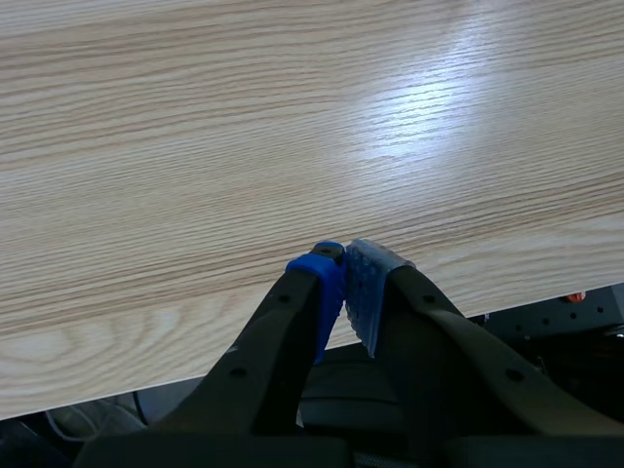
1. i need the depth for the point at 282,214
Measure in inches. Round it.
8 inches.
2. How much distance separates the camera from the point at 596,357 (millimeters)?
I'd estimate 343 millimeters.
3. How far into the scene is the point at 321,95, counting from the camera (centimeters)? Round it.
Looks like 20 centimeters.
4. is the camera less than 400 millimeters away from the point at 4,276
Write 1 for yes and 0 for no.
1
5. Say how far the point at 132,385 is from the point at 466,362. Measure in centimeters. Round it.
Around 16 centimeters, point to point.
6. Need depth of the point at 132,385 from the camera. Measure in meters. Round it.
It's about 0.17 meters away.
